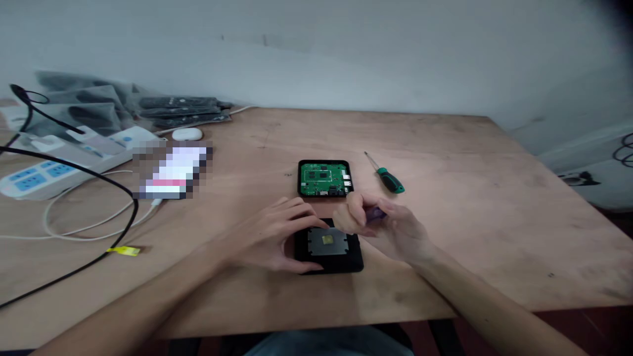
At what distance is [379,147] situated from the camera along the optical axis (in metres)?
0.40

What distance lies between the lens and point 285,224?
20.9 cm

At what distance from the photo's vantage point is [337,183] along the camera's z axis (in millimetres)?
320

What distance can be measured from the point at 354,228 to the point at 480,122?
2.228 feet

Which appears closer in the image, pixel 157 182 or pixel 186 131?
pixel 157 182

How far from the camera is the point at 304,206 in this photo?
24.7 cm

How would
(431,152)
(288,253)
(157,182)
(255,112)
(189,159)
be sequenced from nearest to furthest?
(288,253), (157,182), (189,159), (431,152), (255,112)

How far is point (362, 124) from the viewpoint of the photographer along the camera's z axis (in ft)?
1.47

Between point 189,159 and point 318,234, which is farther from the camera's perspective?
point 189,159

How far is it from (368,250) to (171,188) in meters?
0.40

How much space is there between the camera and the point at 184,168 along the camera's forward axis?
328 millimetres

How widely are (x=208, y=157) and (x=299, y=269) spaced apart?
357 mm

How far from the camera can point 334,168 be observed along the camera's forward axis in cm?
34.3

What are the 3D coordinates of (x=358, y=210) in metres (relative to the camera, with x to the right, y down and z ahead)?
(0.049, 0.047, 0.178)

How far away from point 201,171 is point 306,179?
247mm

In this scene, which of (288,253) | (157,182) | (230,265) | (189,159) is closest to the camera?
(230,265)

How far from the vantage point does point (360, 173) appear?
1.158 feet

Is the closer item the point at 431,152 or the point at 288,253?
the point at 288,253

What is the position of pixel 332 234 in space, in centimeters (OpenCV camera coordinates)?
(2.8, 12.3, 26.2)

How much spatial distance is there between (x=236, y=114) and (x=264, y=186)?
313mm

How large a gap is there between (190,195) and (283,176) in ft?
0.71

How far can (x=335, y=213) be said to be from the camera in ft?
0.70

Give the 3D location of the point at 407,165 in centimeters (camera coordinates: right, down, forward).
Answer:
(22.3, -4.3, 37.5)
